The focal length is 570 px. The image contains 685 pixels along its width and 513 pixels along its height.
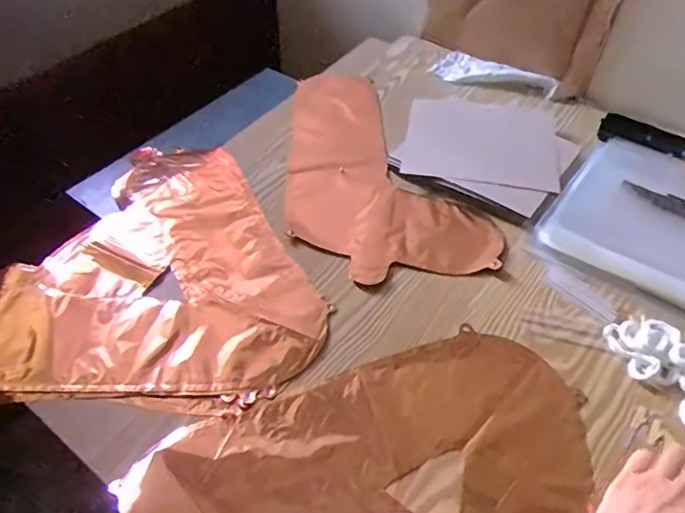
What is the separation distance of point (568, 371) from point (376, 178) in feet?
1.125

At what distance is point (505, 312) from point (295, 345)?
223mm

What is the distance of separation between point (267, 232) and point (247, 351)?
0.177m

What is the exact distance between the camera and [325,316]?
60.4 cm

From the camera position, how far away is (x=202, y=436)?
509mm

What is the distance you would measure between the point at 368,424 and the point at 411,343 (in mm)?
98

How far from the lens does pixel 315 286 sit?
0.635 m

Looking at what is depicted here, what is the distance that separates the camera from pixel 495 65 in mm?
925

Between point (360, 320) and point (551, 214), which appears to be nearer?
point (360, 320)

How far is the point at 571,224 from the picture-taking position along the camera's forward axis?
67.6 cm

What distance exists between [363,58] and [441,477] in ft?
2.267

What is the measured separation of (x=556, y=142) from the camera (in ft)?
2.613

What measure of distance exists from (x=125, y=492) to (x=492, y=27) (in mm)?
838

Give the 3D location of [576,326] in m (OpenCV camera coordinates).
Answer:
(0.240, 0.073, 0.602)

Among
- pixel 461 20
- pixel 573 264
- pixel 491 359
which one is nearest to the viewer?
pixel 491 359

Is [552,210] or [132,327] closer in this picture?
[132,327]

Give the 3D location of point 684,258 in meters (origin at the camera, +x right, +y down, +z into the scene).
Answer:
(0.371, 0.002, 0.641)

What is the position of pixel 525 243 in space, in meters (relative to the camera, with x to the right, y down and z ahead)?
(0.210, -0.015, 0.668)

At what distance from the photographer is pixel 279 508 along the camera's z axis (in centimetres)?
46.1

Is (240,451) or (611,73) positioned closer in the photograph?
(240,451)

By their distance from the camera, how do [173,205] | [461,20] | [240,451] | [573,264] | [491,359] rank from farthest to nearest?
[461,20] → [173,205] → [573,264] → [491,359] → [240,451]

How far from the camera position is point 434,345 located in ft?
1.896

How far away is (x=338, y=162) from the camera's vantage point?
78.6 cm
